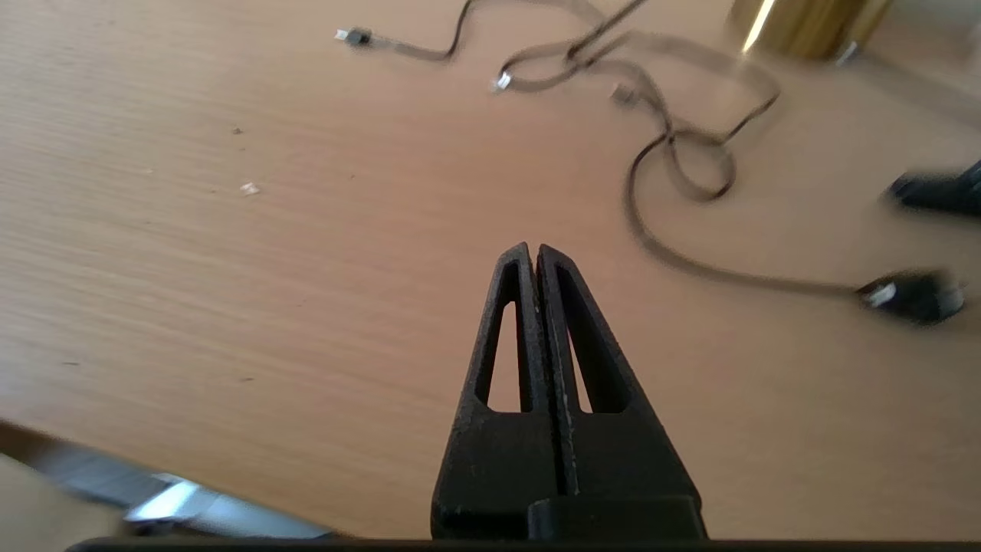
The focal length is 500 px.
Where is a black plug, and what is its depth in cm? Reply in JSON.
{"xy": [914, 294], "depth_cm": 27.2}
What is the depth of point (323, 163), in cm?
35.8
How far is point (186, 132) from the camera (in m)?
0.380
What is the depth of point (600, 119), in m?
0.380
